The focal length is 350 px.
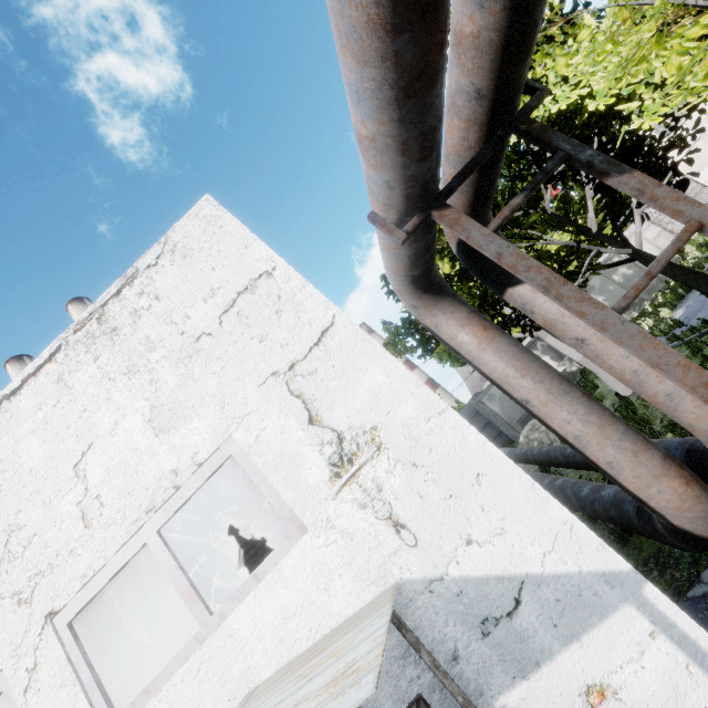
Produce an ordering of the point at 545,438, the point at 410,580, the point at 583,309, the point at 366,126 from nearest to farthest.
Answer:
the point at 366,126
the point at 583,309
the point at 410,580
the point at 545,438

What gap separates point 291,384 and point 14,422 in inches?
146

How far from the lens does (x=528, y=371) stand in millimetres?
3916

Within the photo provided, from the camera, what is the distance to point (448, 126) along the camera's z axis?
119 inches

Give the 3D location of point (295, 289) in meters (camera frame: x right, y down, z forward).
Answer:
(-0.70, -0.78, 4.26)

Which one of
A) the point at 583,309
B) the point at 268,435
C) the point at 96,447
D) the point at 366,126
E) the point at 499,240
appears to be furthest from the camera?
the point at 96,447

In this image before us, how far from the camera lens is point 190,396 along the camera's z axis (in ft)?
13.6

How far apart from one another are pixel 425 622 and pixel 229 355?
333 centimetres

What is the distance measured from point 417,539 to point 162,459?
2902 millimetres

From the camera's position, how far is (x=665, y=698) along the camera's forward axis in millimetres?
2703

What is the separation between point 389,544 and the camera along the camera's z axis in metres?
3.34

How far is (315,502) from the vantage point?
3.56 meters

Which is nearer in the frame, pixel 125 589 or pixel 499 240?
pixel 499 240

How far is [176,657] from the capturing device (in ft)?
11.4

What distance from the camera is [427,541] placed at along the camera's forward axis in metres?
3.29

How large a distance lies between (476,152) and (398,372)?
7.03 ft

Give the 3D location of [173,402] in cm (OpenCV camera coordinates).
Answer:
(-213, 57, 417)

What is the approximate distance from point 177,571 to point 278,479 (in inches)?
55.4

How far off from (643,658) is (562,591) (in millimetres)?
678

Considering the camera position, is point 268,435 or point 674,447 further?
point 674,447

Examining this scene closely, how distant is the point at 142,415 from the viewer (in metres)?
4.20

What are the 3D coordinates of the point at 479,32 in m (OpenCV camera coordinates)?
(0.79, -2.02, 2.22)

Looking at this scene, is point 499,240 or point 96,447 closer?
point 499,240
